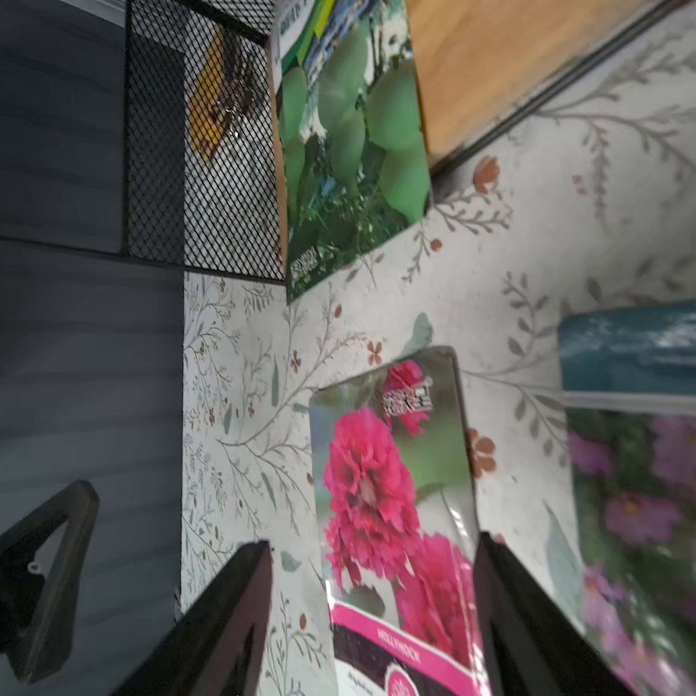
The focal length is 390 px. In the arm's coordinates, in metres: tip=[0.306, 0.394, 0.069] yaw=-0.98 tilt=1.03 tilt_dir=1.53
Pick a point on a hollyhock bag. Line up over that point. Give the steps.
Hollyhock bag: pixel (391, 465)
Going straight down, the gripper lands at: (512, 514)
Gap right in the image ≈ -0.057 m
Gap up in the image ≈ 0.006 m
Image right, in the arm's axes = (cos(yaw), sin(yaw)) = (cos(-0.98), sin(-0.98)) = (0.557, -0.830)
Image up, in the arm's axes = (-sin(yaw), cos(yaw)) = (0.830, 0.557)
Move = gap right * image right + gap up * image up = -0.057 * (0.557, -0.830) + 0.006 * (0.830, 0.557) = (-0.027, 0.051) m
New position = tip + move = (0.306, 0.394) + (-0.027, 0.051) = (0.279, 0.445) m
Length of the move = sqrt((-0.027)^2 + 0.051^2) = 0.058 m
Lined up to begin with (within 0.02 m)? 0.058 >= 0.02, so no
